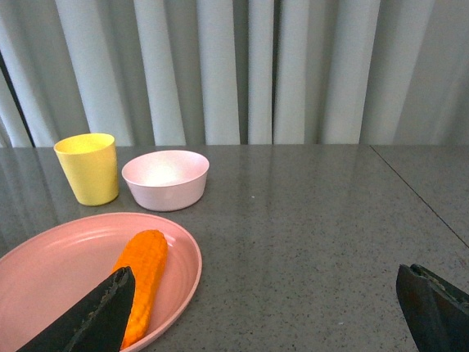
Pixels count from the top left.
Suppose a hand presses on the camera-view right side of the cup and shoves it sideways; will the cup go toward the gripper or away from the gripper? -> Away from the gripper.
Sweeping right in the camera image, does the gripper travel toward or away from the cup? -> Away from.
